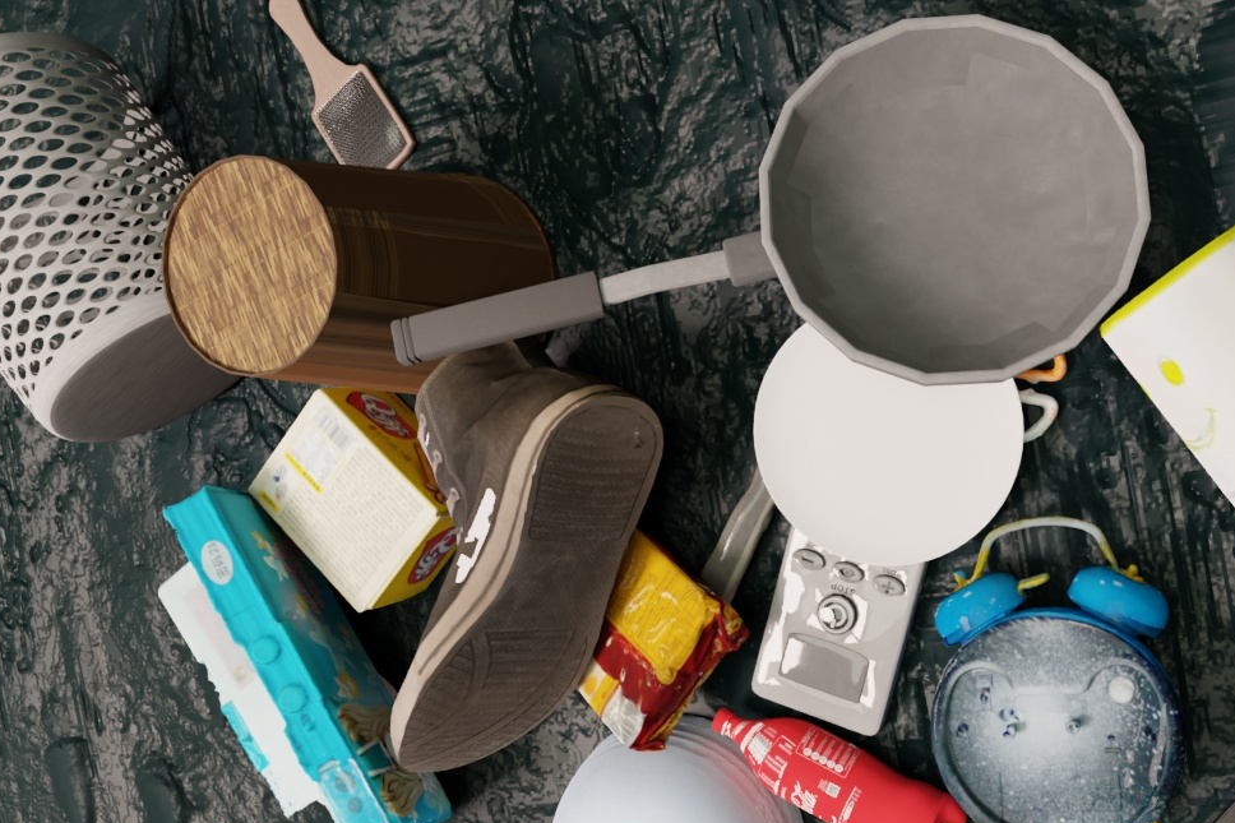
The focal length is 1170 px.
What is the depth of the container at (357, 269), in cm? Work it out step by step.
Endpoints: (165, 244), (554, 279)
Real span ≈ 20.4 cm
Span in the image = sqrt((554 - 165)^2 + (279 - 244)^2) = 391 px
Distance from the camera = focal length * real span / span in the image = 1170 * 20.4 / 391 = 61.0 cm
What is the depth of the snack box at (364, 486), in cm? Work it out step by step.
Endpoints: (298, 415), (439, 572)
Real span ≈ 12.3 cm
Span in the image = sqrt((439 - 298)^2 + (572 - 415)^2) = 211 px
Distance from the camera = focal length * real span / span in the image = 1170 * 12.3 / 211 = 68.2 cm
